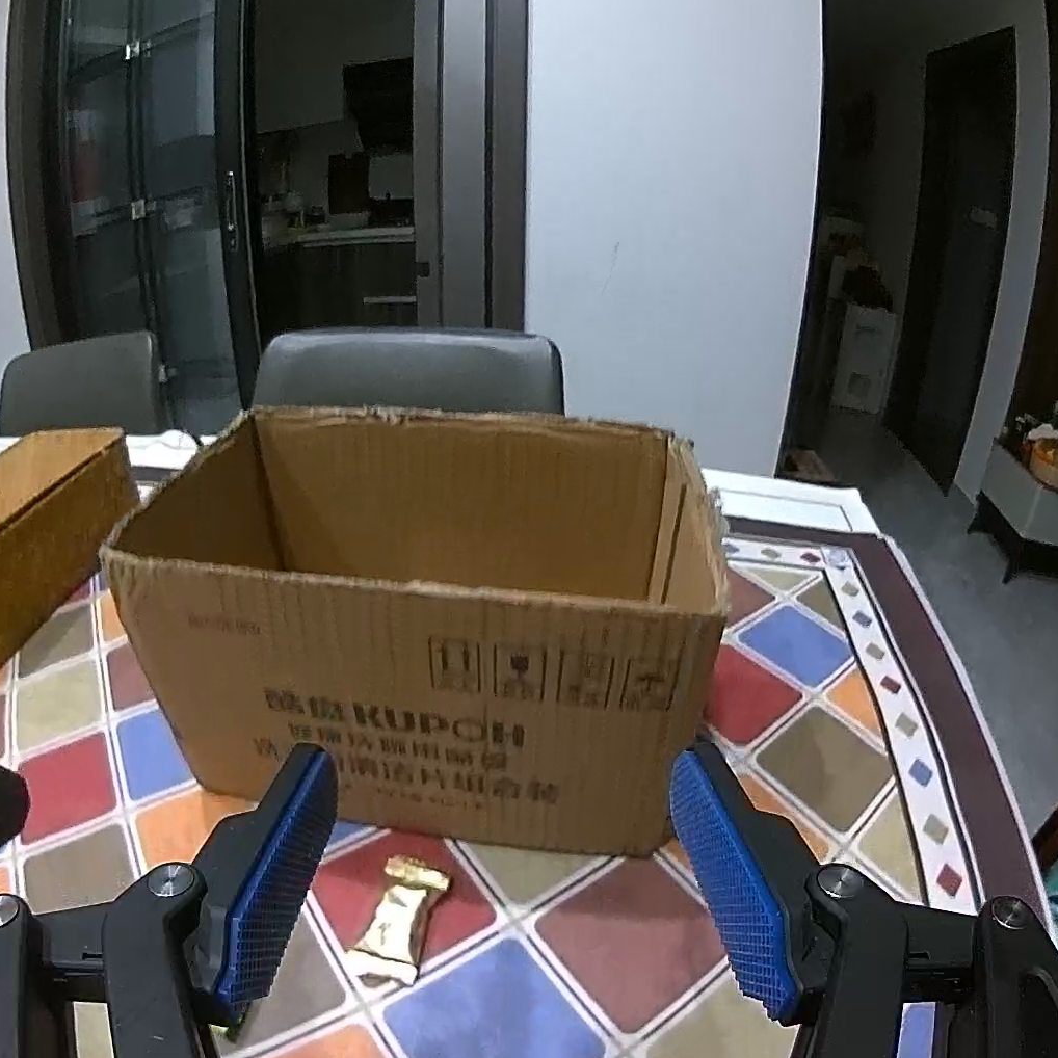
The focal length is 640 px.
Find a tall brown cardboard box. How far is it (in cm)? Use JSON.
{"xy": [485, 611], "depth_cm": 19.5}
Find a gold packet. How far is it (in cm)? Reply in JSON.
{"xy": [388, 954], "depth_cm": 22.9}
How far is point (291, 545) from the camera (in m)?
0.37
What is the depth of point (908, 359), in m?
2.67
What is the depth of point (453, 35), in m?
1.08
